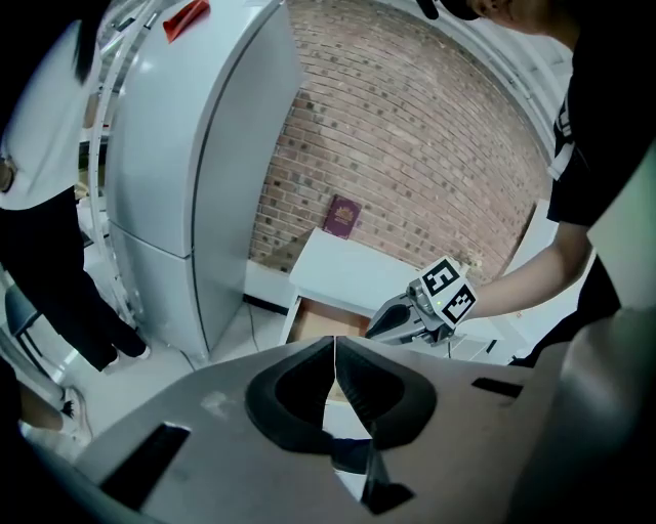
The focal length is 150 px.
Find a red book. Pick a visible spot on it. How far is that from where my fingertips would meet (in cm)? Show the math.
Where the fingertips would meet: at (341, 333), depth ~ 11.0 cm
Red book: at (342, 215), depth ~ 85.3 cm
Forward = object depth - fingertip depth = 85.3 - 11.0 = 74.3 cm
Right of the fingertips ~ 5.7 cm
Down from the fingertips ~ -31.7 cm
Straight-line distance = sqrt(forward**2 + right**2 + down**2) = sqrt(74.3**2 + 5.7**2 + (-31.7)**2) = 81.0 cm
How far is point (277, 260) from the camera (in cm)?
102.3
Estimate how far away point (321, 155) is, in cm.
75.0
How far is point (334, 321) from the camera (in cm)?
61.6
